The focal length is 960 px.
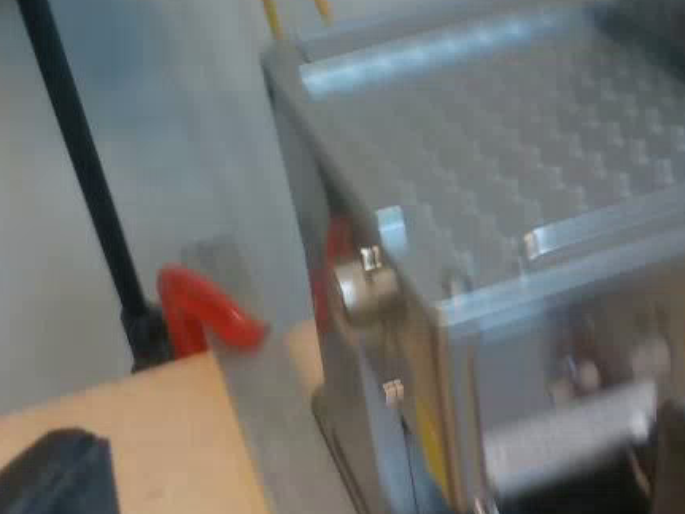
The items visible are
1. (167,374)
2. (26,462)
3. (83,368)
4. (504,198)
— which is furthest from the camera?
(83,368)

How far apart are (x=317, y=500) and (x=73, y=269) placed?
2.277 ft

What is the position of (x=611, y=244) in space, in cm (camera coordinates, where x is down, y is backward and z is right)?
(-0.5, -35.3, 9.9)

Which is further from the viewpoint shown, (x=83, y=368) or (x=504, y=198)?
(x=83, y=368)

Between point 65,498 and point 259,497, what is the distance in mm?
607

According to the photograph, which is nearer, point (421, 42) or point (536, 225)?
point (536, 225)

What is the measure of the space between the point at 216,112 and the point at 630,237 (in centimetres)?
91.0

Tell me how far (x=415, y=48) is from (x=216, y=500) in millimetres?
368

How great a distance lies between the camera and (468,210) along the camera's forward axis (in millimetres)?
385

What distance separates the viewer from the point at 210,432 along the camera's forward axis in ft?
2.481

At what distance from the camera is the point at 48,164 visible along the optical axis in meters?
1.148

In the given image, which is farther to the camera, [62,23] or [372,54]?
[62,23]

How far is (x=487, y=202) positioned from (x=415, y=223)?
0.031m

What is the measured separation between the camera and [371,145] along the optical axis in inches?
17.21

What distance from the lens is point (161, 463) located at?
2.408ft

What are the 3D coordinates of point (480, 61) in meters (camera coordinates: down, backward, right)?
(-0.100, -0.495, 0.071)

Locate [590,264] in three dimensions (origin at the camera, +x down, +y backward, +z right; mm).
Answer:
(3, -348, 90)

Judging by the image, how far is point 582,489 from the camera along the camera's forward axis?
1.796ft

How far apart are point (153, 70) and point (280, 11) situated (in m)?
0.169

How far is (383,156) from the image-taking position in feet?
1.402

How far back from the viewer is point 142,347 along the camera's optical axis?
91.3 centimetres

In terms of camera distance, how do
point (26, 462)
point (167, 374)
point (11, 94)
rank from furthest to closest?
point (11, 94), point (167, 374), point (26, 462)

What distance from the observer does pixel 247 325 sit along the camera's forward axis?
78.4 centimetres
